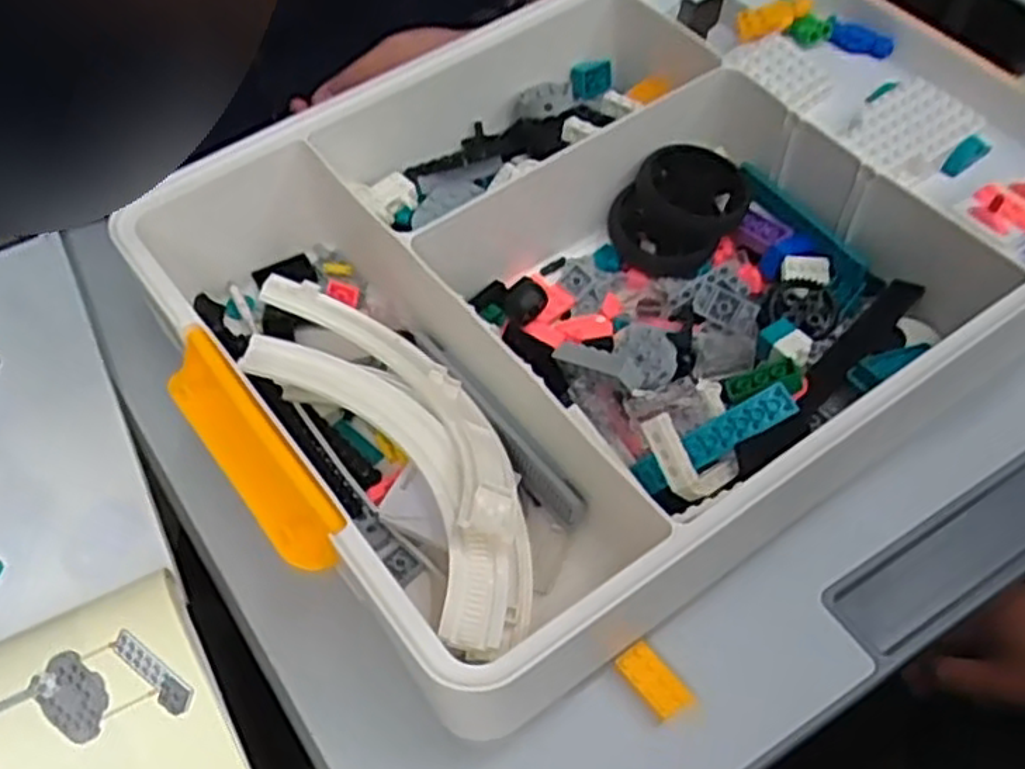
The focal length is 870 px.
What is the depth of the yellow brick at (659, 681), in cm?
37.3
